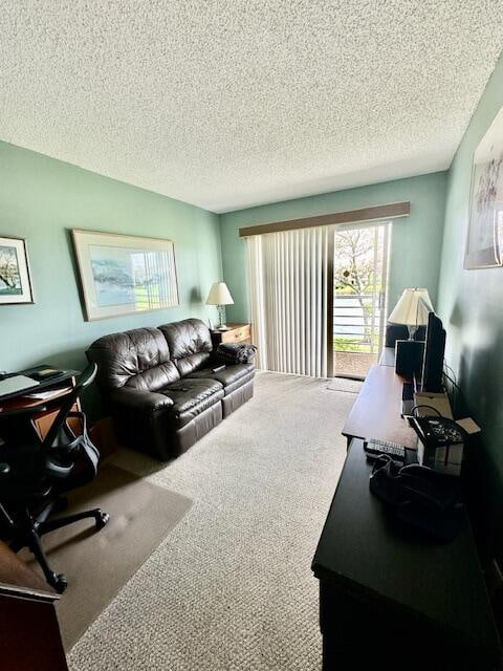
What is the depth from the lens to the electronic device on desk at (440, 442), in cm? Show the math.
Edges: (437, 415), (437, 472)
Physical span parallel to the image plane ≈ 20.7 cm
Apparent span = 472 - 415 = 57 px
Focal length ≈ 260 px
Depth = focal length * physical span / apparent span = 260 * 20.7 / 57 = 94.4 cm
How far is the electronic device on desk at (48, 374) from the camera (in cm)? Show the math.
Edges: (31, 377), (62, 370)
Physical span parallel to the image plane ≈ 24.0 cm
Apparent span = sqrt((62 - 31)^2 + (377 - 370)^2) = 32 px
Depth = focal length * physical span / apparent span = 260 * 24.0 / 32 = 195.0 cm
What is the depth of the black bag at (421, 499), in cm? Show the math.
Edges: (369, 483), (462, 518)
Physical span parallel to the image plane ≈ 32.9 cm
Apparent span = sqrt((462 - 369)^2 + (518 - 483)^2) = 99 px
Depth = focal length * physical span / apparent span = 260 * 32.9 / 99 = 86.4 cm
